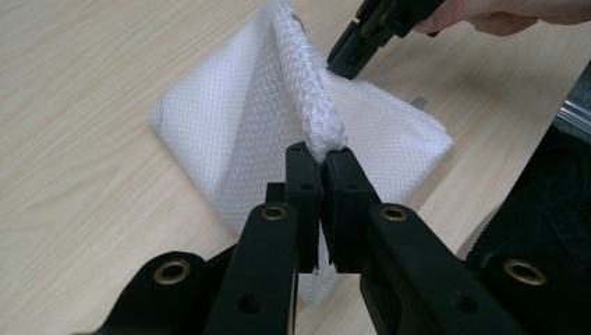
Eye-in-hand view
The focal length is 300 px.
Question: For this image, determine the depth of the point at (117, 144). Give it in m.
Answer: 0.246

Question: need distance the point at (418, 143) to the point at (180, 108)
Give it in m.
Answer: 0.182

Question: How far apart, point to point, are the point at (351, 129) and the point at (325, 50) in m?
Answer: 0.098

